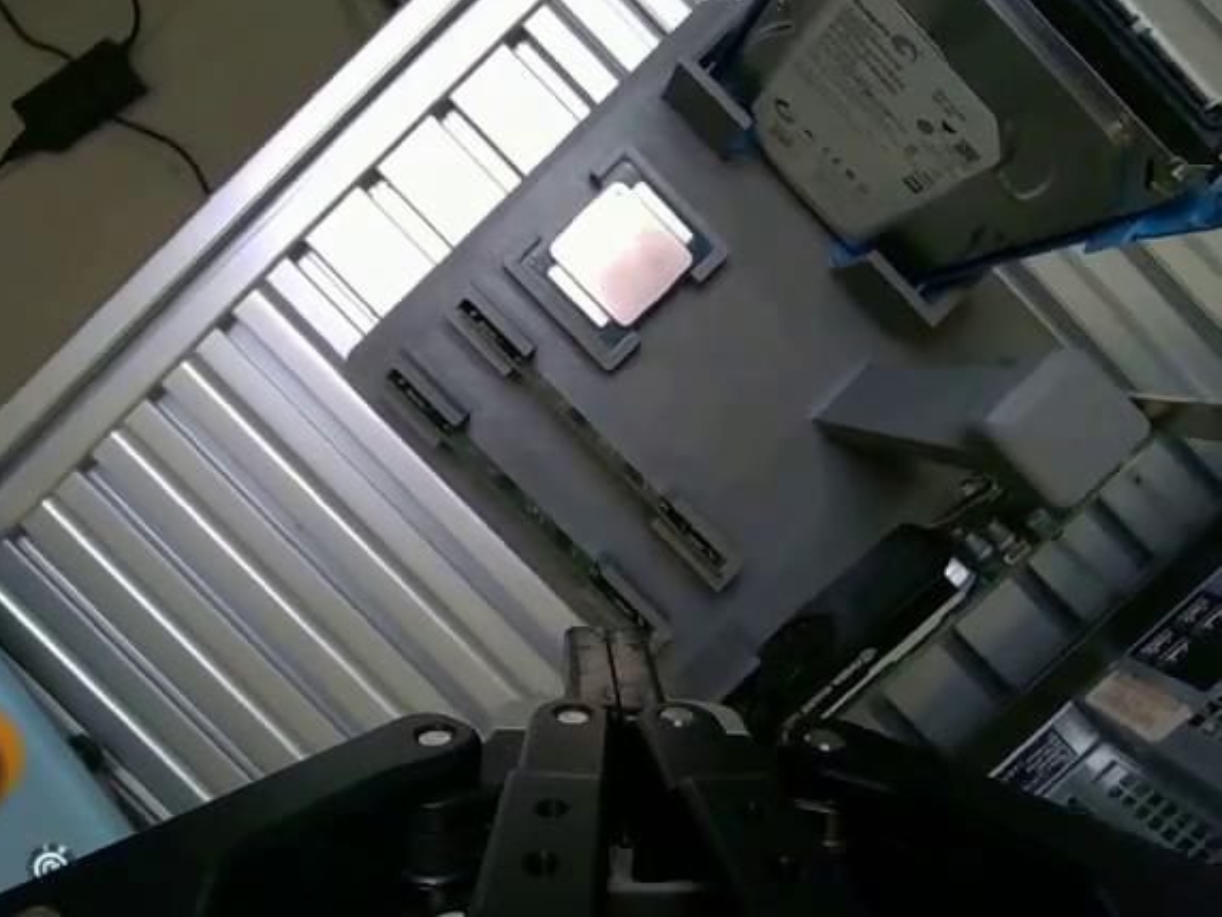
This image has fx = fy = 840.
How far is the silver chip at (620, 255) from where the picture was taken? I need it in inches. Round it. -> Roughly 12 in from the viewpoint.
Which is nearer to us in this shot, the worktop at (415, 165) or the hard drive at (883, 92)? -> It looks like the hard drive is nearer.
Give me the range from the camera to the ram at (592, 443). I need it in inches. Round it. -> I'd estimate 13 in.
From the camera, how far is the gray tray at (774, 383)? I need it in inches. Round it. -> Around 13 in.
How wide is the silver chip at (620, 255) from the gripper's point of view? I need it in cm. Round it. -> That'd be about 4 cm.
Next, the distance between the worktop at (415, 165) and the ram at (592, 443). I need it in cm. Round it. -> Straight line: 13 cm.
